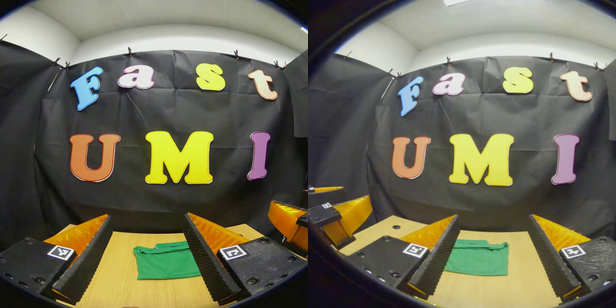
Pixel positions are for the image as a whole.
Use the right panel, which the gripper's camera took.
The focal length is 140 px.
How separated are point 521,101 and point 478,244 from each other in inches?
38.43

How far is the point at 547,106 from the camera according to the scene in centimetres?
70.0

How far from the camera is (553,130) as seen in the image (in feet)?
2.165

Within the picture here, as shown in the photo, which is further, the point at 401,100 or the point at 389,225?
the point at 401,100

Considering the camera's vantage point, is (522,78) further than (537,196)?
Yes

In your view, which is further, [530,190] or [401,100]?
[401,100]

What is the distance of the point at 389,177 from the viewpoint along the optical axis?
904 mm

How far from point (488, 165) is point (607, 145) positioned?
787mm

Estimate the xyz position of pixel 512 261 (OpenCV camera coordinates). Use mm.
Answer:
(177, 533, 402)

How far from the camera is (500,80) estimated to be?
82.0cm

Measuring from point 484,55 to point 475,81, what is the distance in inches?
16.80

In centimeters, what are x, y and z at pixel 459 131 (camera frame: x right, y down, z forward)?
(-2.0, -14.9, 81.9)

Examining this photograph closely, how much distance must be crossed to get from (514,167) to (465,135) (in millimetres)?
342

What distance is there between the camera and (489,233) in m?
0.694

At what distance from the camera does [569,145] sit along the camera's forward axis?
606 millimetres

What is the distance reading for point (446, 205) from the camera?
0.768 metres

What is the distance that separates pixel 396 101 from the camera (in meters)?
1.047
